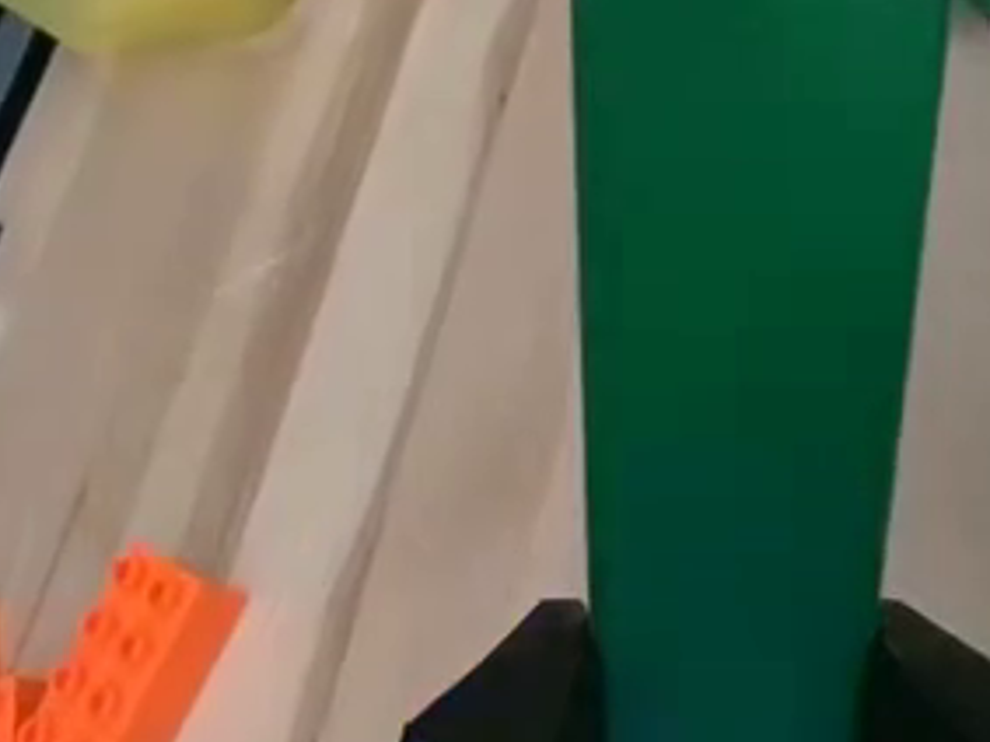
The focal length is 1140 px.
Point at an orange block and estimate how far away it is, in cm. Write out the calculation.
Location: (99, 733)
Edge pixels: (74, 650), (190, 709)
Size in the image = √((190 - 74)² + (709 - 650)²) = 130 px
Actual size ≈ 3.5 cm
Depth = focal length · actual size / size in the image = 1140 · 3.5 / 130 = 30.7 cm
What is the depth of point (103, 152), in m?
0.423
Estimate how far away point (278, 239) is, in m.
0.367
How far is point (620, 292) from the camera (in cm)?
7.8
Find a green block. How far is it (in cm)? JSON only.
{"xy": [757, 68], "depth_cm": 7.1}
